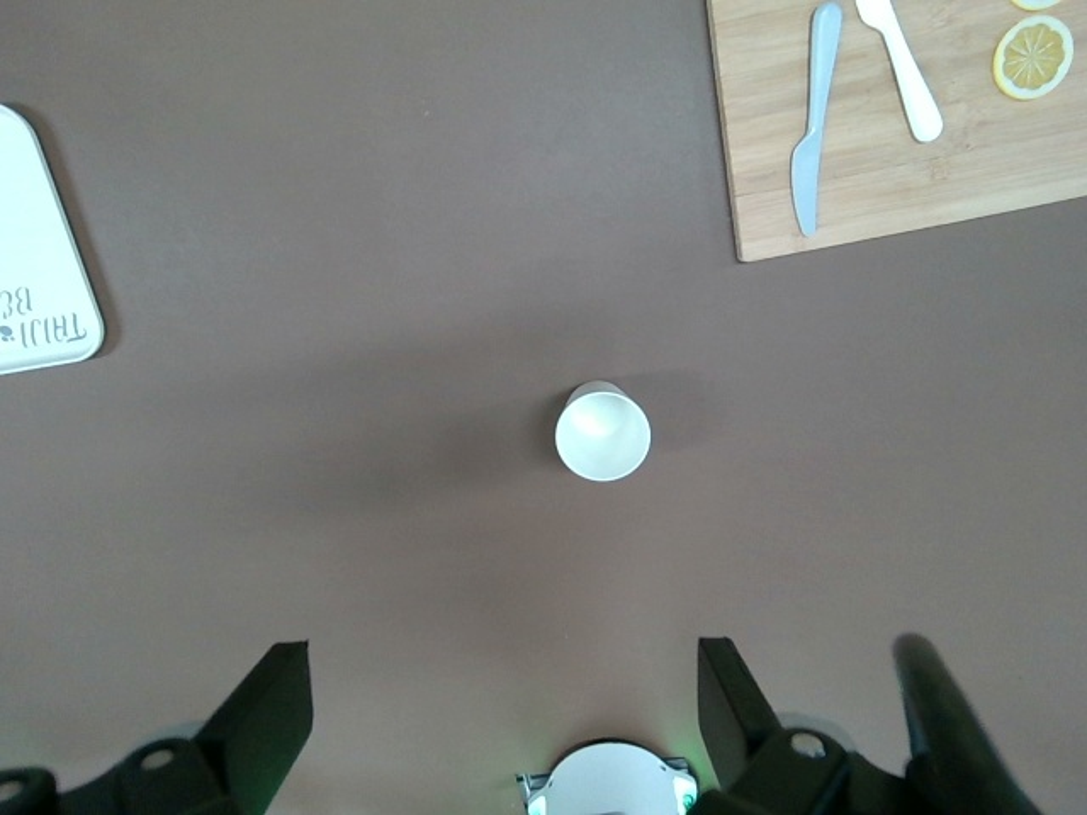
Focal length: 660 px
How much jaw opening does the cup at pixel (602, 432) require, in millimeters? 80 mm
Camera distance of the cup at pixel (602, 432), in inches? 22.0 in
